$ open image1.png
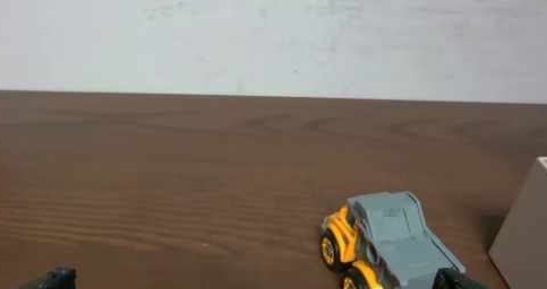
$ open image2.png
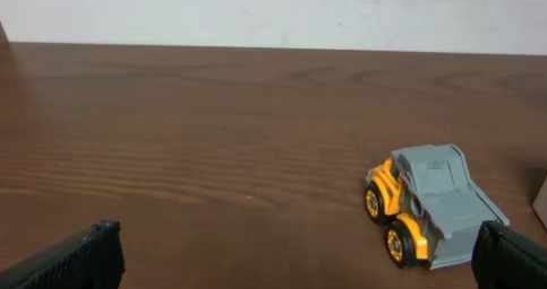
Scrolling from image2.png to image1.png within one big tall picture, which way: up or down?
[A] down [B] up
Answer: B
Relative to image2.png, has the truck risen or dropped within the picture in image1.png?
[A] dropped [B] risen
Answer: A
